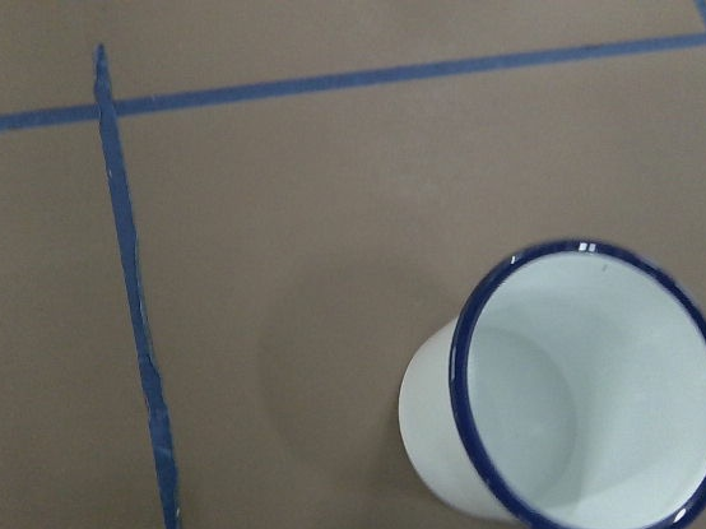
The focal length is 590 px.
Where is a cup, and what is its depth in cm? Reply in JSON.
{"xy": [567, 408], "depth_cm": 29.1}
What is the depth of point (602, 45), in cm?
38.5
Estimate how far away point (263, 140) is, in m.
0.329
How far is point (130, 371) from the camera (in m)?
0.285
